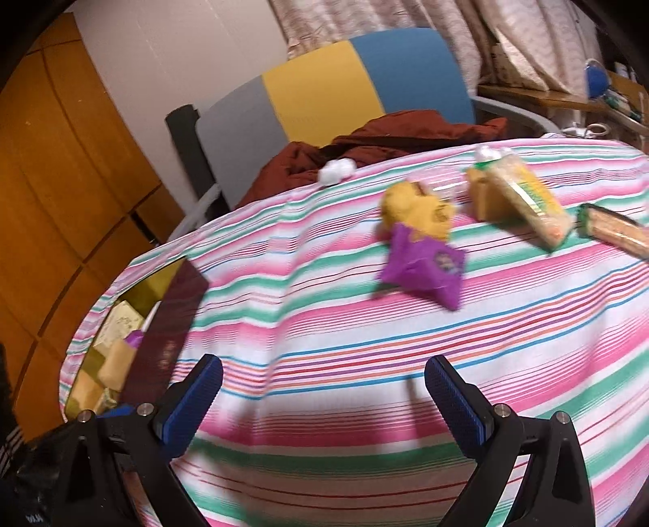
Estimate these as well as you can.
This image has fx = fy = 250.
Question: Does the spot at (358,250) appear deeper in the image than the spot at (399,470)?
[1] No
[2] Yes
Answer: [2]

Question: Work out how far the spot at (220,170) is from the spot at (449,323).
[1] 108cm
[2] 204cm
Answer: [1]

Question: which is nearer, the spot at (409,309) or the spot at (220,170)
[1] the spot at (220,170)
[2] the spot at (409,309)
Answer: [2]

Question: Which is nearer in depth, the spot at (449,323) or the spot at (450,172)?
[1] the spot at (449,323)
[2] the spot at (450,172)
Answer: [1]

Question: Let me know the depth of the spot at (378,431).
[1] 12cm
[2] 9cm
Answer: [1]

